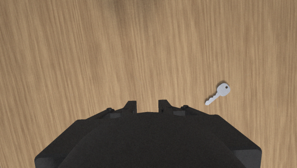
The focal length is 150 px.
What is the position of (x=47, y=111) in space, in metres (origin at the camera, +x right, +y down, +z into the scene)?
(-0.177, 0.048, 0.261)

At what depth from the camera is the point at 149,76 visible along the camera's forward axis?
0.816 feet

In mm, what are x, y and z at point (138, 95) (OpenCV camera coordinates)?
(-17, 19, 254)

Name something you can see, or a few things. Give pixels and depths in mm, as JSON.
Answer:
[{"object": "key", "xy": [219, 92], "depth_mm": 247}]

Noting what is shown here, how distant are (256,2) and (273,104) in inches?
6.61

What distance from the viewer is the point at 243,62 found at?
24.2 cm

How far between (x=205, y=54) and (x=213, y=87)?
5.8 centimetres

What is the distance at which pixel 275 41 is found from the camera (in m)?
0.237

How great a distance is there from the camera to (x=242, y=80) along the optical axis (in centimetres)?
24.7

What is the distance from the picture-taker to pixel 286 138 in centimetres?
26.1

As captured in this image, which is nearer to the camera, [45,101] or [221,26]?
[221,26]

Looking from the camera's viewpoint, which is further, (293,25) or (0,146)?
(0,146)

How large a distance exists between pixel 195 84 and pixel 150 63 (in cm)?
8.3

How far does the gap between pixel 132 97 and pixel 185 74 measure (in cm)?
9.8

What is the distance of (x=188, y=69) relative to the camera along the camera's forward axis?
246mm

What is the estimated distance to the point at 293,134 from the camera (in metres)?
0.260

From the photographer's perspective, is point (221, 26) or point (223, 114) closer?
point (221, 26)

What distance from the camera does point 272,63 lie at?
0.794ft
